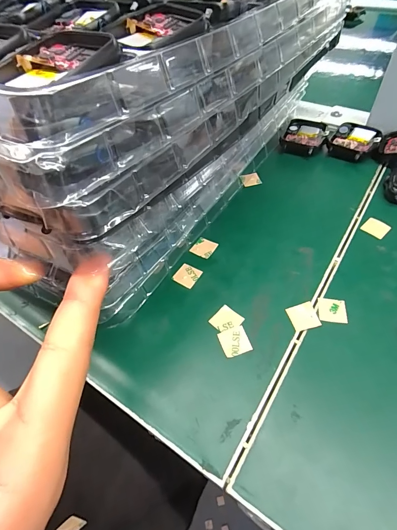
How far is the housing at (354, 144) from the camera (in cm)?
27.2
